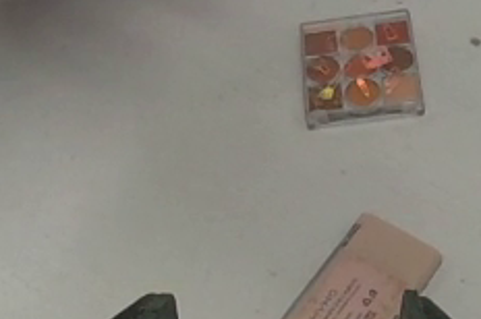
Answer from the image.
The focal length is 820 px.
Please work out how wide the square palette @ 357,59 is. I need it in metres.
Best guess: 0.065 metres.
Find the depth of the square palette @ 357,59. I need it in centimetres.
Around 46.4 centimetres.
